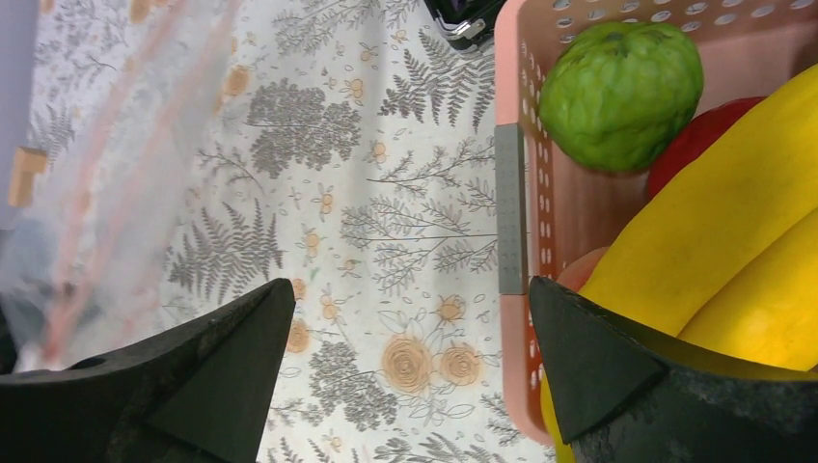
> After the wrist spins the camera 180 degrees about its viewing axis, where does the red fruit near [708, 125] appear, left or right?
left
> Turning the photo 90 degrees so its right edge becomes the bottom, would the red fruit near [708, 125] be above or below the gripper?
below
